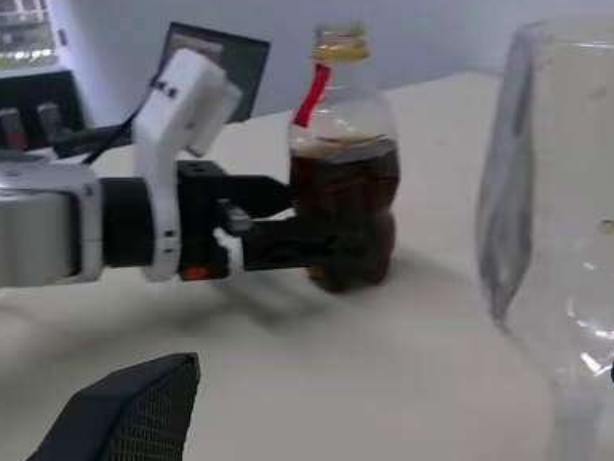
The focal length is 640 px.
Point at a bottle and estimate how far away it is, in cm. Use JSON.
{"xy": [344, 156], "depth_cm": 36.6}
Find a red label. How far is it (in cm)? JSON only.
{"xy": [323, 71], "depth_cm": 35.7}
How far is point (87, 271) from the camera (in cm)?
34.5
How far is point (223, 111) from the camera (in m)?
0.348
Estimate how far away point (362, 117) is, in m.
0.367
